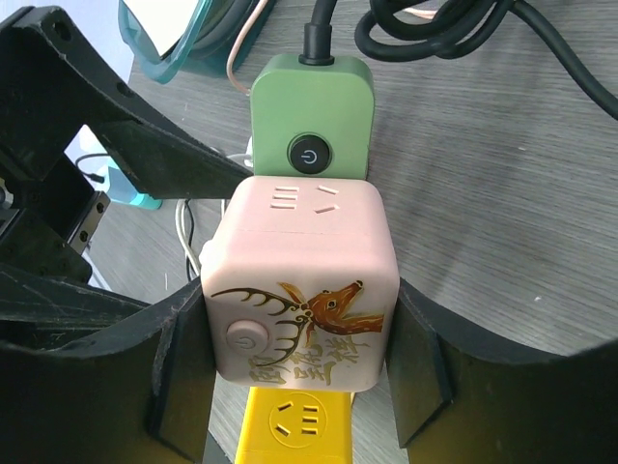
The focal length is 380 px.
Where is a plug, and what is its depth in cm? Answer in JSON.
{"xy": [301, 275], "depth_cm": 10.3}
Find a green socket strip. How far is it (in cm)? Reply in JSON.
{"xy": [312, 111], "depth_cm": 13.7}
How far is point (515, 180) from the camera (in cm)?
23.2
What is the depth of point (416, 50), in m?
0.164
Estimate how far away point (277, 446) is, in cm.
18.9
